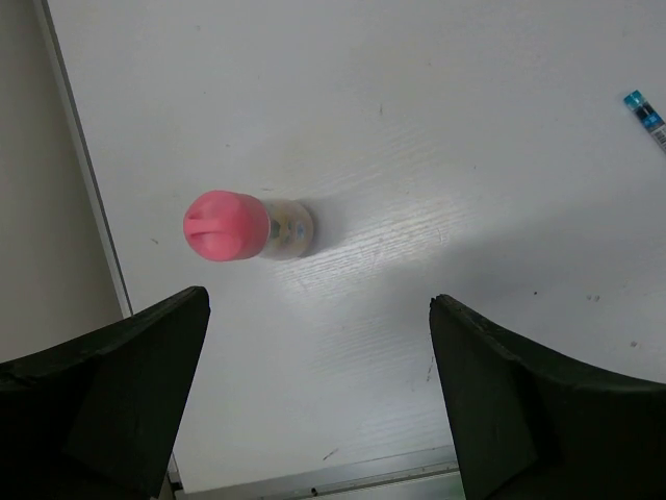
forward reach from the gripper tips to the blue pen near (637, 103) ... 174 mm.
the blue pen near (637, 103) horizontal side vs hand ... Right.
